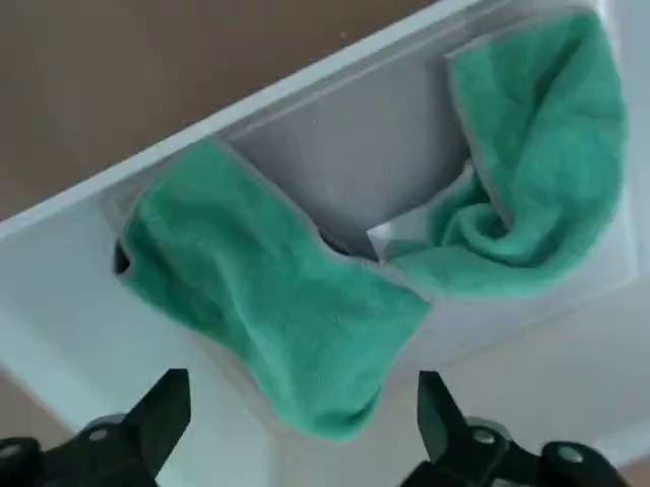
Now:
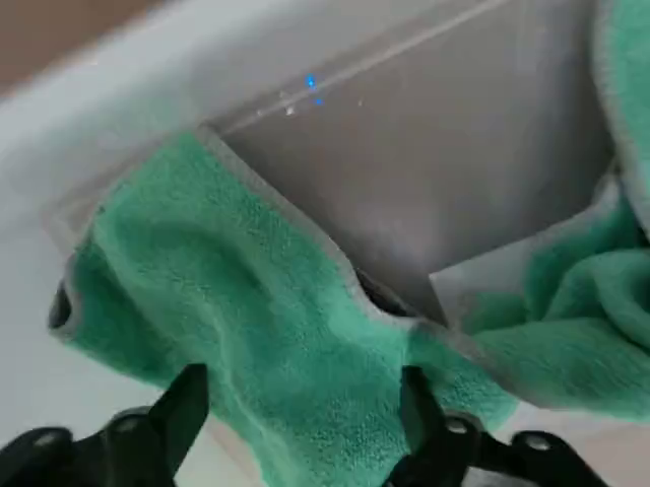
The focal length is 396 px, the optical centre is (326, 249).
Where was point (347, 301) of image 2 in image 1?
[313, 244]
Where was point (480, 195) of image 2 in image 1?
[394, 176]
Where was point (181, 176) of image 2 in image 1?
[205, 167]
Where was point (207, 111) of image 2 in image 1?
[218, 126]
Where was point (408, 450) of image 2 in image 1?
[357, 341]
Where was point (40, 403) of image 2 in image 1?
[85, 346]
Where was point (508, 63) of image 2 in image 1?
[403, 94]
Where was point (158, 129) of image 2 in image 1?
[186, 138]
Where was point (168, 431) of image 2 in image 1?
on the gripper
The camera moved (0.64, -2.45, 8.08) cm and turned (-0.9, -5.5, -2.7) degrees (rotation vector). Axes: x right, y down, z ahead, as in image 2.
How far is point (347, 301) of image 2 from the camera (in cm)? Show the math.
Match in image 1: (313, 244)
Lens distortion: small
Corrected for the turn = (313, 244) rotated by (0.9, 5.5, 2.7) degrees = (351, 238)
Disparity in y = 238 − 301 = -63 px
Pixels from centre = 238 − 249 = -11 px
Depth = (focal length × move down − pixels from centre × move ahead) ÷ disparity = (396 × (-2.45) − (-11) × 8.08) ÷ (-63) = (-970.2 − (-88.88)) ÷ (-63) = -881.32 ÷ (-63) = 14.0 cm
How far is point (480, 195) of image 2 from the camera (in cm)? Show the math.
Match in image 1: (394, 176)
Lens distortion: small
Corrected for the turn = (394, 176) rotated by (0.9, 5.5, 2.7) degrees = (438, 172)
Disparity in x = 438 − 480 = -42 px
Pixels from centre = 438 − 326 = 112 px
Depth = (focal length × move right − pixels from centre × move ahead) ÷ disparity = (396 × 0.64 − 112 × 8.08) ÷ (-42) = (253.44 − 904.96) ÷ (-42) = -651.52 ÷ (-42) = 15.5 cm
